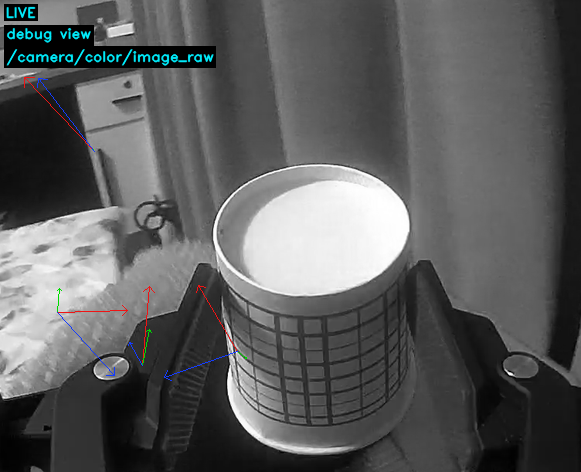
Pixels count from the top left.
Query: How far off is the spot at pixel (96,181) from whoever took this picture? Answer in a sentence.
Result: It's roughly 144.3 cm from the lens.
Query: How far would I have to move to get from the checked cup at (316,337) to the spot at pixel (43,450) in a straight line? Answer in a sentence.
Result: That's roughly 6.7 cm.
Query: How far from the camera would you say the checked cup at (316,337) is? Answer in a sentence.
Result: It's about 11.4 cm away.
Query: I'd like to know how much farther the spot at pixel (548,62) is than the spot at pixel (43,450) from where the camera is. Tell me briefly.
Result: About 12.9 cm further away.
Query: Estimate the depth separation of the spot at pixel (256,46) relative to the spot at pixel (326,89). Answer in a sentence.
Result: The spot at pixel (256,46) is 6.3 cm farther back.
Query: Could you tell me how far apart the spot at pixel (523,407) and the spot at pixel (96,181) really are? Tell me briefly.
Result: Looks like 153.5 cm.
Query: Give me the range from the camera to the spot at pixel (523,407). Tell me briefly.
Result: 7.1 cm from the camera.
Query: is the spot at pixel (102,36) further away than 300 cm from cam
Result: No.
